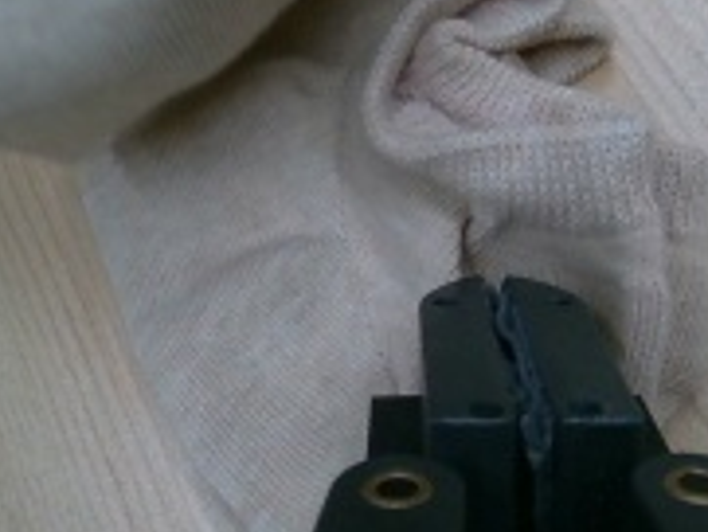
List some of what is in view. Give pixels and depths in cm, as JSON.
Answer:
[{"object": "sock", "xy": [260, 271], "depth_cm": 11.7}]

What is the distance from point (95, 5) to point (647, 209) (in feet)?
0.226

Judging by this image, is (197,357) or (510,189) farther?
(197,357)

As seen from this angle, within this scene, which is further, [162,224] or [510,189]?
[162,224]

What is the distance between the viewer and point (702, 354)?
0.106 metres

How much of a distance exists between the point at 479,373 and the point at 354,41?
7.2cm

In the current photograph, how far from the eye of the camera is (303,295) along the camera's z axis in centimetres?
11.3

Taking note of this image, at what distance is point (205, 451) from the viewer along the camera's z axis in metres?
0.119

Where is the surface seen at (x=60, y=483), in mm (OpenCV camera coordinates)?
(-43, 32, 128)

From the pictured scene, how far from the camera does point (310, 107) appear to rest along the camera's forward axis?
12.7 centimetres

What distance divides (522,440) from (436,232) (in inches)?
1.69

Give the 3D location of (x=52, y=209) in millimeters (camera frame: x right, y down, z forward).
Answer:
(-51, -9, 148)

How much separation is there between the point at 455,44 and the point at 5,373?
0.087 m

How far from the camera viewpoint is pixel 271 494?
0.106 meters

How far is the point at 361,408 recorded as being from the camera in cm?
10.4

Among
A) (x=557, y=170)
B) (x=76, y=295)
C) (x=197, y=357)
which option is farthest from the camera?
(x=76, y=295)

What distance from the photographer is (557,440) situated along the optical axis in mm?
61

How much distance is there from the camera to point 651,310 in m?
0.093
